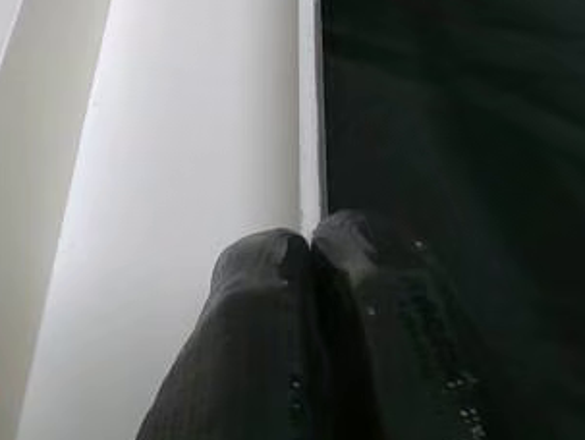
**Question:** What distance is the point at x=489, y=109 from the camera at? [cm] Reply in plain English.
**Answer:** Its depth is about 19.7 cm.

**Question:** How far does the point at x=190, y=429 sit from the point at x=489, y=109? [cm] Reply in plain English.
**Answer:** Around 15.3 cm.

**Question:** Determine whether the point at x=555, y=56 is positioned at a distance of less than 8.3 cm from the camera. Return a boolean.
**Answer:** false

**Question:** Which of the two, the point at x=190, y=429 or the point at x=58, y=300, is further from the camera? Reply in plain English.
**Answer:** The point at x=58, y=300.

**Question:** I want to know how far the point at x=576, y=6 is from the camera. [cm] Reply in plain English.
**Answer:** That's 21.8 cm.

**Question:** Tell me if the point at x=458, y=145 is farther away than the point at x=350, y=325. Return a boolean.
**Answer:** true

